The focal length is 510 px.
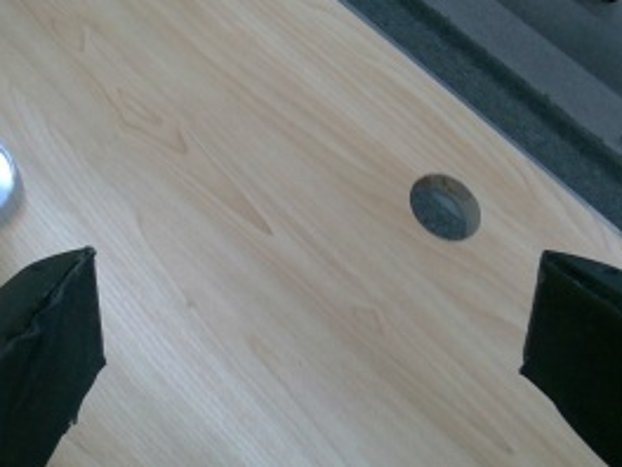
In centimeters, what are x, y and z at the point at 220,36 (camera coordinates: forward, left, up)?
(35.2, 6.3, 13.6)

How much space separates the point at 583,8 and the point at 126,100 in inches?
61.88

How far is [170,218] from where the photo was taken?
28.1 cm

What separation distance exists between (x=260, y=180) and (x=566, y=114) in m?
1.194

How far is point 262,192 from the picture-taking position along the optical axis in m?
0.306

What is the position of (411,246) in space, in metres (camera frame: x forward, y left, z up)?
(0.319, -0.060, -0.008)

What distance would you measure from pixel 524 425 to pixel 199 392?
17.8 cm

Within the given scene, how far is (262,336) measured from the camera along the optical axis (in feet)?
0.874

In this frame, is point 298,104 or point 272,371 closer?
point 272,371

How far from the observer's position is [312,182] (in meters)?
0.319

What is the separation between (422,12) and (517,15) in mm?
278

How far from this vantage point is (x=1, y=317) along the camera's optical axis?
6.6cm

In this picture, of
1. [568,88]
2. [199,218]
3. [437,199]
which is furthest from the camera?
[568,88]

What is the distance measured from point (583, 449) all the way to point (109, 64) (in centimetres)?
35.8

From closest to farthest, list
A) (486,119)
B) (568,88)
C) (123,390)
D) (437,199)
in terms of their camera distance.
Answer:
1. (123,390)
2. (437,199)
3. (486,119)
4. (568,88)

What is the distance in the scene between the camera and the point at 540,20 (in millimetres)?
1422

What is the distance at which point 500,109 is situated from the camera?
123.7 centimetres

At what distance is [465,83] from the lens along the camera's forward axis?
4.090ft

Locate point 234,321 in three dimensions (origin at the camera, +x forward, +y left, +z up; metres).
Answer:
(0.265, 0.041, -0.046)

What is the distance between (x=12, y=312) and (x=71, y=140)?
0.246 metres

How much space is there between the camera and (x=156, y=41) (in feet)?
1.098

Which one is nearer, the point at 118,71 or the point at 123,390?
the point at 123,390

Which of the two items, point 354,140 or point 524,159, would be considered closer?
point 354,140
